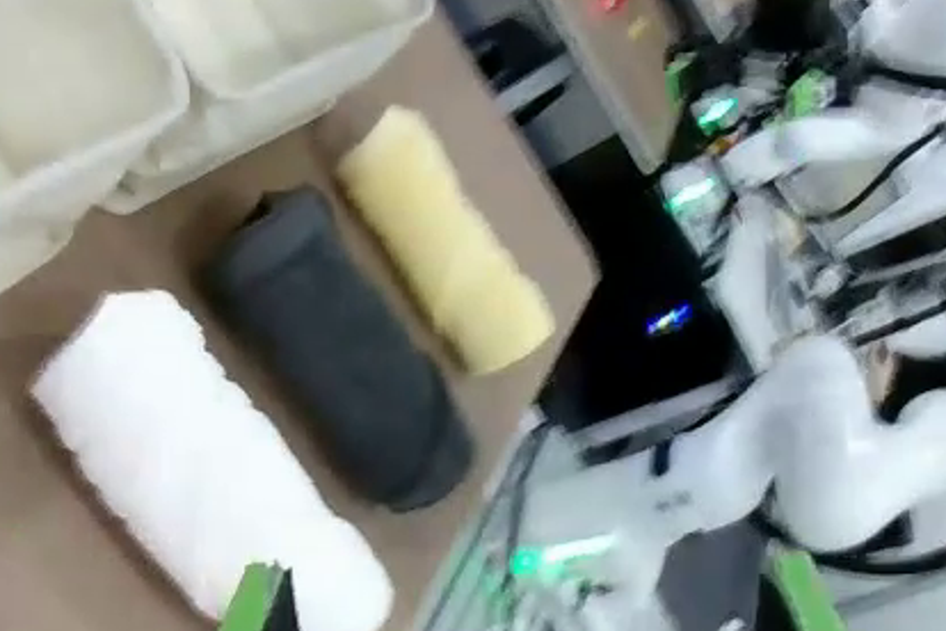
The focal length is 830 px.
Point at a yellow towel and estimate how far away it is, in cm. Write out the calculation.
Location: (485, 307)
Edges: (368, 133), (519, 357)
Size in the image = √((519 − 368)² + (357 − 133)²) = 270 px
Actual size ≈ 20.9 cm
Distance from the camera = focal length × actual size ÷ size in the image = 830 × 20.9 ÷ 270 = 64.2 cm
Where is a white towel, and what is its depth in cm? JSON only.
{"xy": [202, 478], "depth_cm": 35.7}
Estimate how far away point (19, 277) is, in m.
0.37
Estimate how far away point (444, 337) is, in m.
0.66
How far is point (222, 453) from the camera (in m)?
0.36
